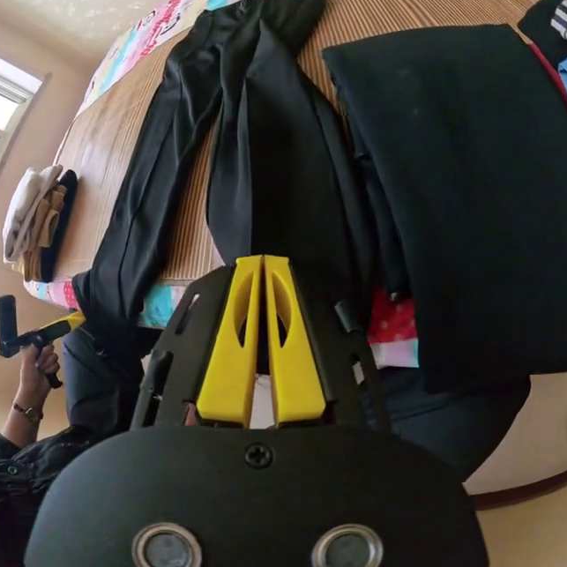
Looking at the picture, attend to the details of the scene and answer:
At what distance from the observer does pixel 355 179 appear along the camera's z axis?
0.242 metres

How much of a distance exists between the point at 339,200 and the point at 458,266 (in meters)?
0.136

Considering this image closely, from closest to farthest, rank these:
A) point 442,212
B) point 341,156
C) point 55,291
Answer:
1. point 442,212
2. point 341,156
3. point 55,291

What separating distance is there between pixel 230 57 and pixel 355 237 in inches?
17.34

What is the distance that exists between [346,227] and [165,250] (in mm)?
290

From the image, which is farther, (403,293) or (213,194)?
(213,194)

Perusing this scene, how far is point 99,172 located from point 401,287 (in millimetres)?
820

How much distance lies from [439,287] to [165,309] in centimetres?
37.2

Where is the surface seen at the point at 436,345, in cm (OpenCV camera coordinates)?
(12.7, 5.2, 18.0)

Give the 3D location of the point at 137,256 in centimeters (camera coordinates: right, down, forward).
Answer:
(-25.5, -4.5, 38.0)

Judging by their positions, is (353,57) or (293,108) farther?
(293,108)

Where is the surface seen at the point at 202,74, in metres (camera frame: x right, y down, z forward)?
(-0.169, -0.460, 0.401)

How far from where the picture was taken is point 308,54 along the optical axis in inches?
11.88

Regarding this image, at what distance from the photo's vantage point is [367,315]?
0.776 feet

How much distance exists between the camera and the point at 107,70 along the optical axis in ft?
2.785

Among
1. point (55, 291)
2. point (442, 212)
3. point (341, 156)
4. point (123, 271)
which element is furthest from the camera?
point (55, 291)

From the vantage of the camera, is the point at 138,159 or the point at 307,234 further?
the point at 138,159

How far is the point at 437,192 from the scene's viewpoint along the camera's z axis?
168mm

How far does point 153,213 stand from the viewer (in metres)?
0.384

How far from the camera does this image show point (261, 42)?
30.9 cm

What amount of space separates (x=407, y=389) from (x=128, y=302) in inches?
17.63

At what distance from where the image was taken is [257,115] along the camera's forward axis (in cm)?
28.3

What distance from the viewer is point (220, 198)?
0.304 meters
